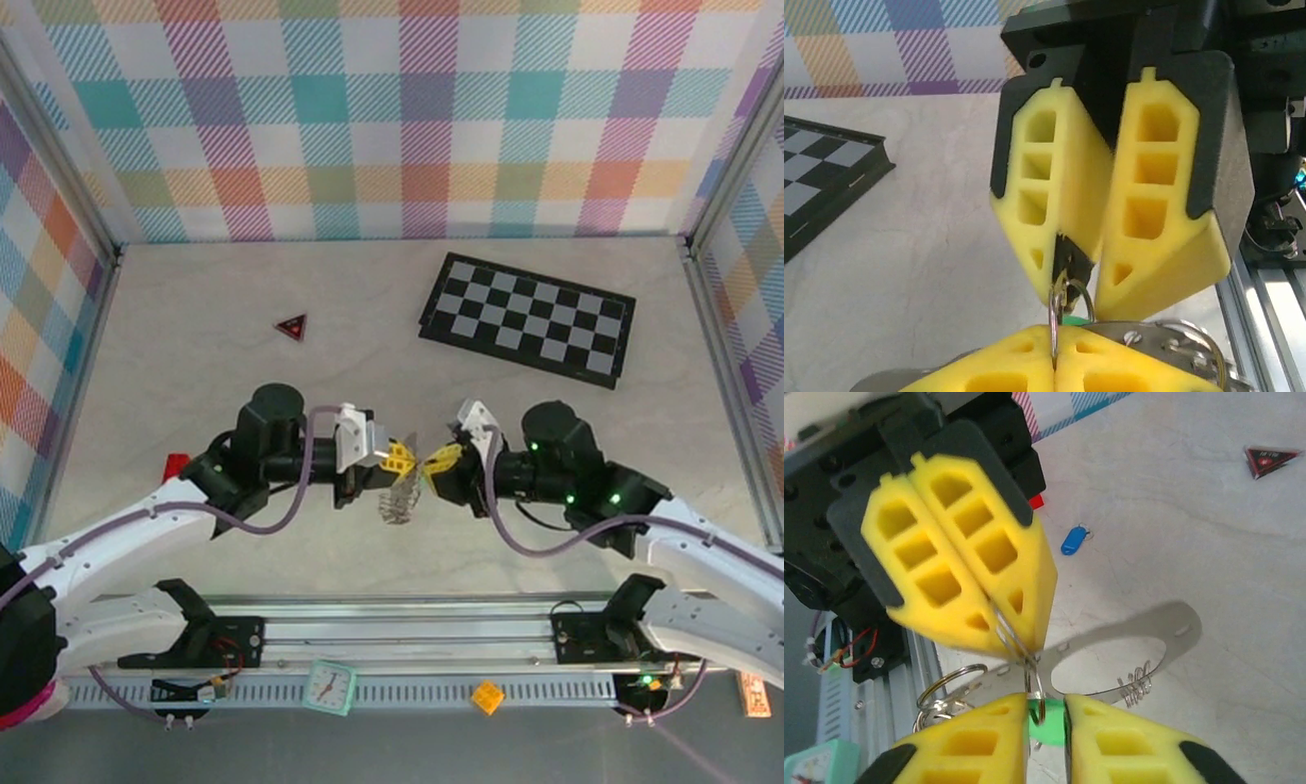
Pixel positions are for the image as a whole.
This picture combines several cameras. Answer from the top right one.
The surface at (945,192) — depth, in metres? approx. 0.469 metres
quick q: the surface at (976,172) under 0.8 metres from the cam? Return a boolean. true
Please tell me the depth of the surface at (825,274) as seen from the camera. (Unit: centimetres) approx. 39.1 centimetres
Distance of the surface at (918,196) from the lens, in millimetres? approx. 468 millimetres
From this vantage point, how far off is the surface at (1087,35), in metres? approx. 0.125 metres
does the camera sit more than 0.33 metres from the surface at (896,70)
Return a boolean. true
